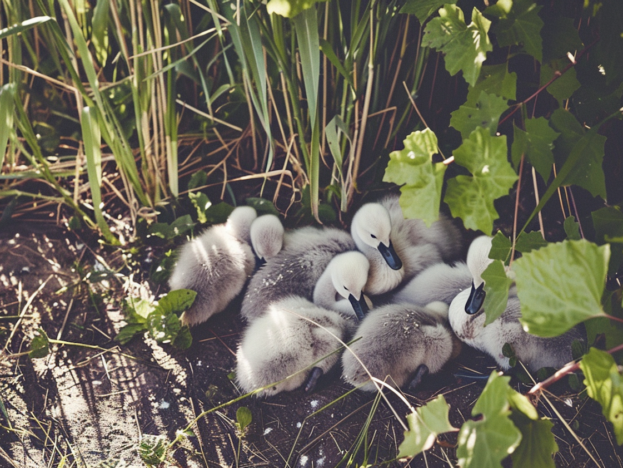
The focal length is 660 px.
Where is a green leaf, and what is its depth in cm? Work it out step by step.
Pixel: (482, 180)
Edges: (470, 228), (489, 130)
Apparent size = √((489 − 470)² + (228 − 130)²) = 100 px
Actual size ≈ 10.6 cm
Depth = focal length × actual size / apparent size = 660 × 10.6 / 100 = 70.0 cm
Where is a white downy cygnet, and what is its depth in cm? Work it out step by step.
Pixel: (504, 323)
Edges: (468, 264), (559, 366)
Apparent size = √((559 − 468)² + (366 − 264)²) = 137 px
Actual size ≈ 21.3 cm
Depth = focal length × actual size / apparent size = 660 × 21.3 / 137 = 102.6 cm
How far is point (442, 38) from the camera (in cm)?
72.6
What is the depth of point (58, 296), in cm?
115.1
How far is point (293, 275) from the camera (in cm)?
115.2
